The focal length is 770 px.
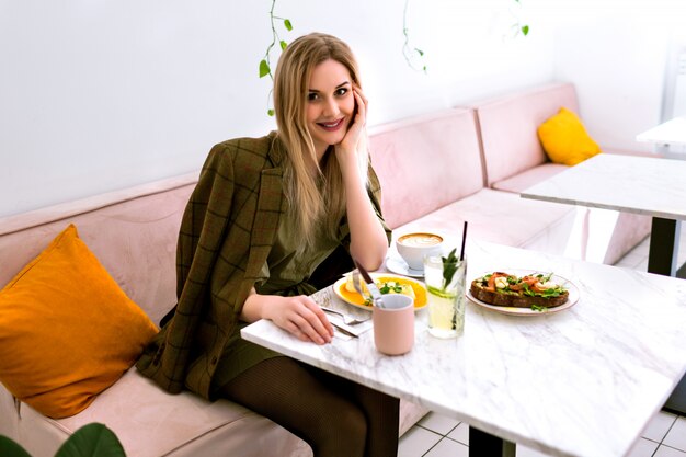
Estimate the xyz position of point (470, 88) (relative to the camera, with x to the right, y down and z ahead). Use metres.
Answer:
(0.63, -0.69, 3.79)

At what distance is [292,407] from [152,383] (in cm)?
39

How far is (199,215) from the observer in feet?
5.66

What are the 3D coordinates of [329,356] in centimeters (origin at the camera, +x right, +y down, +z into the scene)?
(-2, 22, 129)

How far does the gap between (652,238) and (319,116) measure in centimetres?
130

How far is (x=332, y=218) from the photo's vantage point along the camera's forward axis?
71.4 inches

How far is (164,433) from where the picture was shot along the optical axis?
1.57 metres

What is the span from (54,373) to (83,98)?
0.80m

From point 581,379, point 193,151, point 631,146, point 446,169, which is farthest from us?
point 631,146

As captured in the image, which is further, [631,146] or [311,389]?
[631,146]

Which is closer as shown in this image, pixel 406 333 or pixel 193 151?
pixel 406 333

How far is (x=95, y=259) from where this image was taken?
1.82 meters

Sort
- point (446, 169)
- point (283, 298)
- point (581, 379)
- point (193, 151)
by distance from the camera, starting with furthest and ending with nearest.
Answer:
point (446, 169)
point (193, 151)
point (283, 298)
point (581, 379)

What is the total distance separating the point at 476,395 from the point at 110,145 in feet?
4.63

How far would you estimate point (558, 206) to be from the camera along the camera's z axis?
3219 mm

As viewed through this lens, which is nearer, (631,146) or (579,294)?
(579,294)

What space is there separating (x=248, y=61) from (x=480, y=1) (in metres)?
1.66

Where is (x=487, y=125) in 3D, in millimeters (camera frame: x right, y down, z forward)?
(666, -476, 3539)

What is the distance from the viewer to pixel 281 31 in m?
2.65

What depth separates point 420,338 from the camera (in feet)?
4.39

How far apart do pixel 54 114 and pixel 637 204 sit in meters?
1.60

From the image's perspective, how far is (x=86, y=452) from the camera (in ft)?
3.30

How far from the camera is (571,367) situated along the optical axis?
3.98 feet
